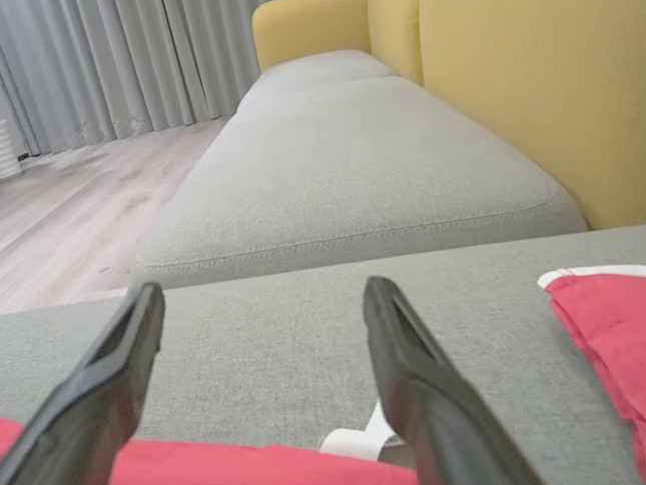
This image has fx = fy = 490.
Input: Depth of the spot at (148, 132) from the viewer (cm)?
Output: 361.6
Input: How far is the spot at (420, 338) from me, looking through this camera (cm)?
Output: 9.0
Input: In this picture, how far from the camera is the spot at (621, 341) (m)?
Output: 0.232
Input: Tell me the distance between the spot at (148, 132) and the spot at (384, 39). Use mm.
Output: 2222
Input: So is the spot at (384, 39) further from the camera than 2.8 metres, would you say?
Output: no
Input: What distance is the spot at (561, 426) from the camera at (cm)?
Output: 23.1
